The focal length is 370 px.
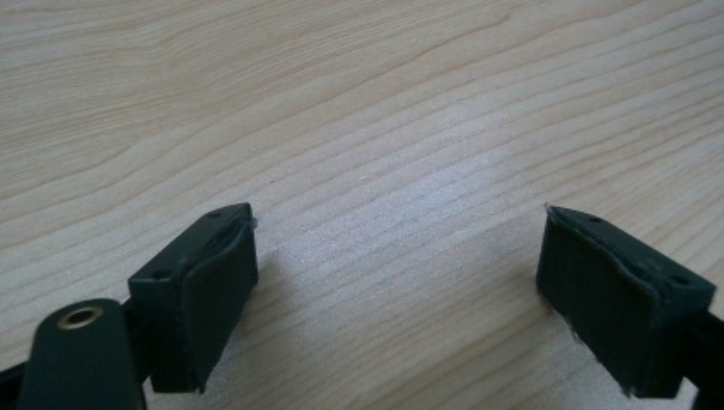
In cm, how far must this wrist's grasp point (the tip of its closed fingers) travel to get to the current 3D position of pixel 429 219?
1.3

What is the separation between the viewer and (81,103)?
13.6 centimetres

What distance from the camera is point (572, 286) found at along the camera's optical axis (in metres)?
0.077

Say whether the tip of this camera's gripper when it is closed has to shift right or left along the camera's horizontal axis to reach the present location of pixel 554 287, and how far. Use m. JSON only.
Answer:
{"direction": "right", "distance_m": 0.035}

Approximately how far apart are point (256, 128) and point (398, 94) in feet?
0.176

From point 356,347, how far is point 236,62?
0.379 ft

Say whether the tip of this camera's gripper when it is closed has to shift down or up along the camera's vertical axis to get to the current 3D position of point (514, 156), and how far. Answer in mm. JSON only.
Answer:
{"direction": "up", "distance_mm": 24}

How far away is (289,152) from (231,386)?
0.240 feet

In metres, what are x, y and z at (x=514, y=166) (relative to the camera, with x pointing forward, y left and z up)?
(0.126, -0.052, 0.013)

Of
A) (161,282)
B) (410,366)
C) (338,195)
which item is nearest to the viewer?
(161,282)

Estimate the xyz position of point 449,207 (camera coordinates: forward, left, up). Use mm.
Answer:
(120, -28, -1)

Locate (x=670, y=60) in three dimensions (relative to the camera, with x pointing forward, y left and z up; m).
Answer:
(0.148, -0.124, 0.058)

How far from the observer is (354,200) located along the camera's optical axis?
0.394 ft

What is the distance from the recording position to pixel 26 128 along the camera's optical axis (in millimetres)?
130

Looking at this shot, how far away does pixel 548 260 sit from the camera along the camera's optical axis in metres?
0.085

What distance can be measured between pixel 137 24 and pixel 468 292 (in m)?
0.168

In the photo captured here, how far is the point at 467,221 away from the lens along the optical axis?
0.118m

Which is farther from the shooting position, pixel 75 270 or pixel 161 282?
pixel 75 270

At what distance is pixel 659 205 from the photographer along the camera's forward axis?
12.0 cm

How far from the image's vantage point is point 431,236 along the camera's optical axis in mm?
116

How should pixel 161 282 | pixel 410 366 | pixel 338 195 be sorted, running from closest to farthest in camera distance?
pixel 161 282 < pixel 410 366 < pixel 338 195

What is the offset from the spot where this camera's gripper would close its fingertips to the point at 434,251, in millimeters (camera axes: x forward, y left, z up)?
(0, -13, -7)

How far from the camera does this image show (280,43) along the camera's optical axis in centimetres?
15.1

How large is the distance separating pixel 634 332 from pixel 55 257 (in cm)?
14.6

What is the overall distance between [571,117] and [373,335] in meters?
0.106

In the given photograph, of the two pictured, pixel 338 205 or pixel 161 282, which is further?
pixel 338 205
